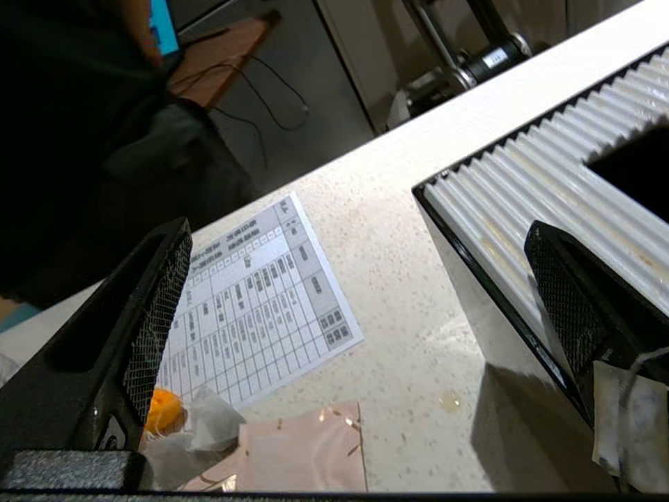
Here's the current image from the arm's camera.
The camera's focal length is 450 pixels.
Question: Estimate depth: the printed sheet located at 262,292. Answer in millimetres.
Answer: About 404 mm from the camera.

Question: Estimate depth: pixel 440,388. Answer in millimetres.
Answer: About 282 mm from the camera.

Question: Estimate depth: pixel 302,156. Answer in millimetres.
Answer: About 1814 mm from the camera.

Question: Estimate depth: the tea bag located at 632,426. Answer in millimetres.
Answer: About 81 mm from the camera.

Question: Estimate depth: pixel 607,373. Answer in millimetres.
Answer: About 89 mm from the camera.

Question: Estimate depth: pixel 336,180. Answer in millimetres.
Answer: About 460 mm from the camera.

Question: Distance of pixel 339,113 from the lens (millimetres)?
Answer: Depth: 1731 mm.

